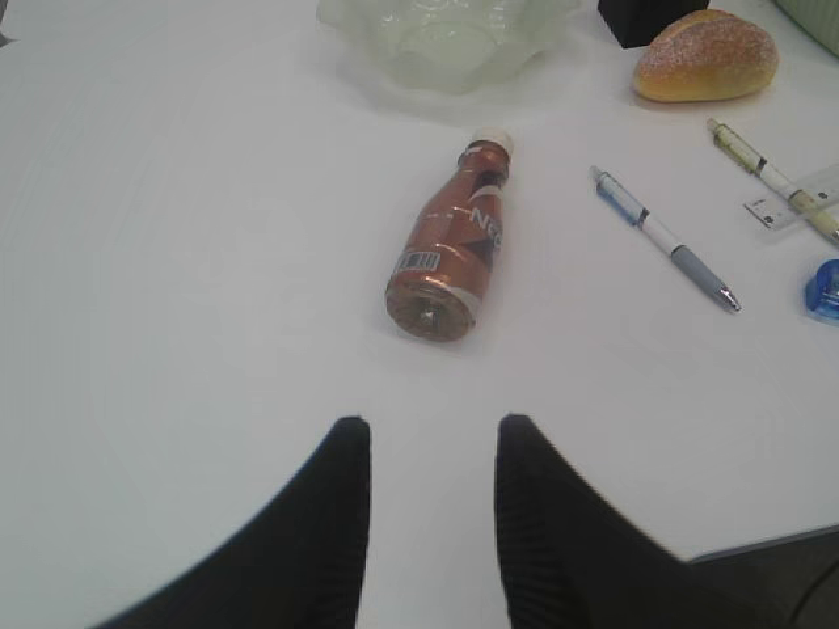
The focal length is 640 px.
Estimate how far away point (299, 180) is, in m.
0.499
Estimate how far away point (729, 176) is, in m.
0.484
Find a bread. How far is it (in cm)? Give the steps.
Location: (712, 55)
Edges: (643, 57), (776, 52)
Span in the image = √((776 − 643)² + (57 − 52)²) = 133 px
Physical span ≈ 10.0 cm
Depth = focal length × physical span ÷ span in the image = 640 × 10.0 ÷ 133 = 48.1 cm
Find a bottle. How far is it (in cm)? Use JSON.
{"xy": [438, 282], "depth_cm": 36.5}
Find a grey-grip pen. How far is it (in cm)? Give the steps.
Location: (610, 189)
Edges: (590, 170), (739, 310)
Span in the image = √((739 − 590)² + (310 − 170)²) = 204 px
Physical span ≈ 15.1 cm
Depth = focal length × physical span ÷ span in the image = 640 × 15.1 ÷ 204 = 47.4 cm
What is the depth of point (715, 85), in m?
0.509
